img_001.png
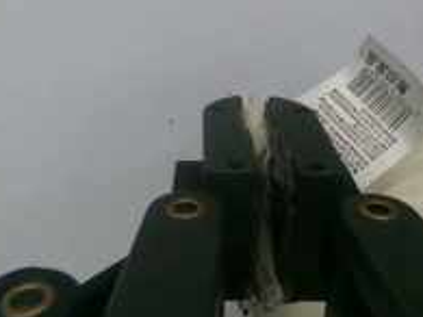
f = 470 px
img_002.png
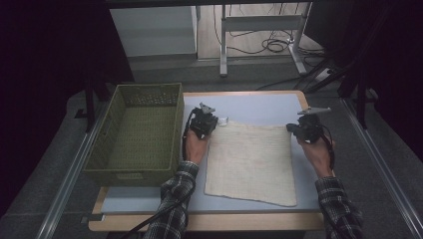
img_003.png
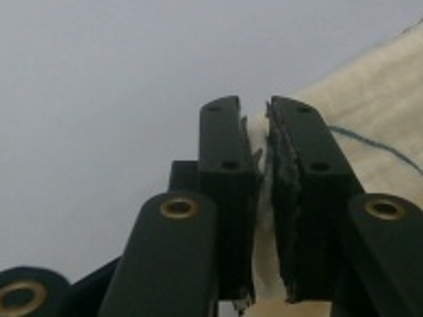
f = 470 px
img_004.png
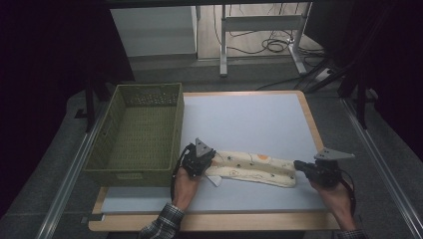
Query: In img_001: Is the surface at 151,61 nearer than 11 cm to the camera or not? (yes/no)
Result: no
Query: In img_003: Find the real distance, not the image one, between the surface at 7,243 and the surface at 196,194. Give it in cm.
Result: 9.8 cm or so.
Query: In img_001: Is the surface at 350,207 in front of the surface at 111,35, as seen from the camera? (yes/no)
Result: yes
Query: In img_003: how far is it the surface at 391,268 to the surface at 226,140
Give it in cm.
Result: roughly 4.3 cm
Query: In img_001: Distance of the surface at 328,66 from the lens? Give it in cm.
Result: Looks like 20.7 cm.
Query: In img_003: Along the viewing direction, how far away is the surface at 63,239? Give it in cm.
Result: I'd say 15.3 cm.
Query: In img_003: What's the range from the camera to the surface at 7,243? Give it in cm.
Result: Somewhere near 15.4 cm.
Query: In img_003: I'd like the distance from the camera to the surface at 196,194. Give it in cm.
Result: About 8.1 cm from the camera.
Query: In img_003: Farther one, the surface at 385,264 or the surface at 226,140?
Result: The surface at 226,140.
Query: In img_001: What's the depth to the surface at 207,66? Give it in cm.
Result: The surface at 207,66 sits about 20.9 cm away.
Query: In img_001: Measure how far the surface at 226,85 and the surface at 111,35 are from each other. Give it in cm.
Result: About 6.3 cm.
